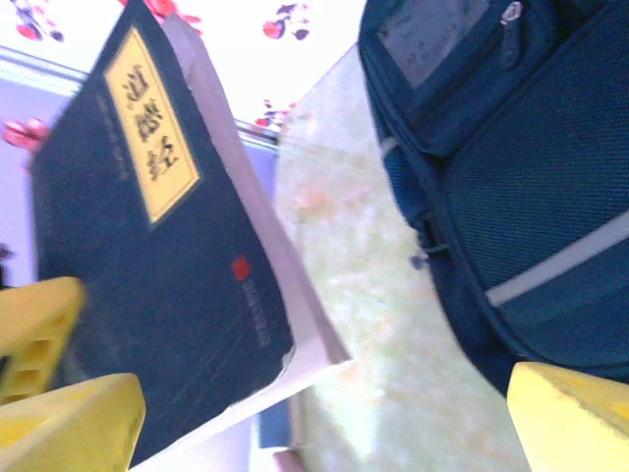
I want to know how far the book at (147, 265) is from the camera. Give it in cm.
~14.8 centimetres
What side-to-side motion aligns the claw with the backpack at (532, 197) in cm?
right by 11.5 centimetres
how much up/down does the arm need to go, in the tool frame, to face the backpack at (532, 197) straight on
Give it in cm.
up by 0.5 centimetres
Does the TCP fall short of the backpack at (532, 197) after 25 centimetres along its heading? (Y/N)
N
How far do I need to slide sideways to line up with the book at (147, 265) in cm?
left by 6.7 centimetres
